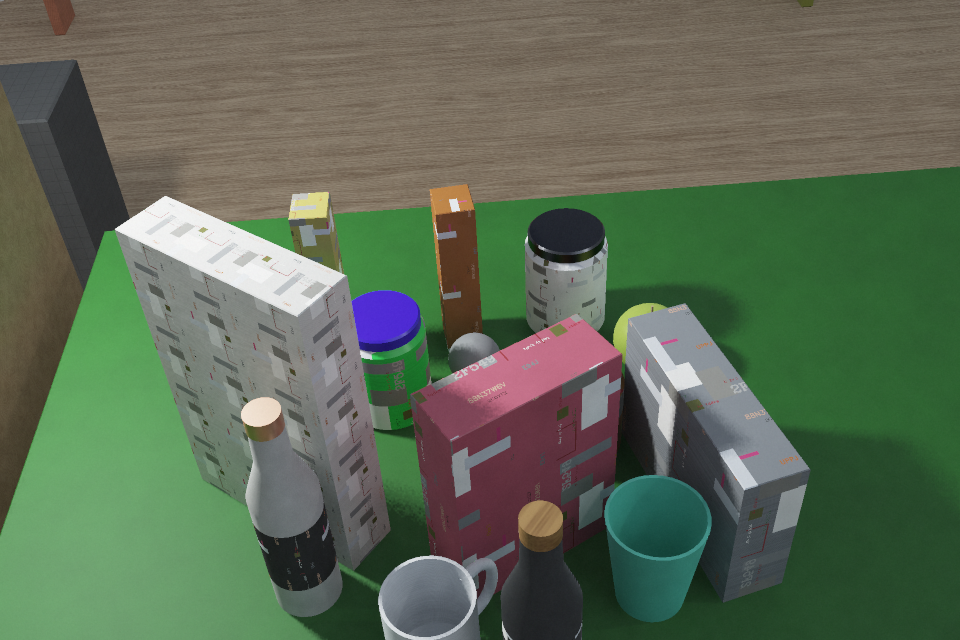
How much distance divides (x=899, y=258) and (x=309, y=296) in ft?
2.604

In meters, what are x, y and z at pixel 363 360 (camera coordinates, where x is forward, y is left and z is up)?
(1.001, 0.113, -0.039)

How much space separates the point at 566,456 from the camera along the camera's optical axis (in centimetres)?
85.8

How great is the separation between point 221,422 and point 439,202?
0.307 metres

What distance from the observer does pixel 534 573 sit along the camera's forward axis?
0.710 metres

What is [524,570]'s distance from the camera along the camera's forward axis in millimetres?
716

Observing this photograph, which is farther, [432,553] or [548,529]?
[432,553]

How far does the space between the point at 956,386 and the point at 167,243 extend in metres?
0.798

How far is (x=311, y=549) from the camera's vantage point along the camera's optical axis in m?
0.855

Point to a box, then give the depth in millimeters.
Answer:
[519,444], 810 millimeters

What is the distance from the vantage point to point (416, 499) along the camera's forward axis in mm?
1001

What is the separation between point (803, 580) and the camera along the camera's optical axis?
2.998 feet

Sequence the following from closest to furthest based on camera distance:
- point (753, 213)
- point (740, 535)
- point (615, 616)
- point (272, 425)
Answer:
point (272, 425) < point (740, 535) < point (615, 616) < point (753, 213)

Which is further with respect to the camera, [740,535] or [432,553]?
[432,553]

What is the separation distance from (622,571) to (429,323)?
43.3cm

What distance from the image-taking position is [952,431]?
3.390ft

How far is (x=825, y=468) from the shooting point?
100.6 cm

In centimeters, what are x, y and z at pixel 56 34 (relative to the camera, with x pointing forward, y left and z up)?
(342.0, 139.8, 94.3)
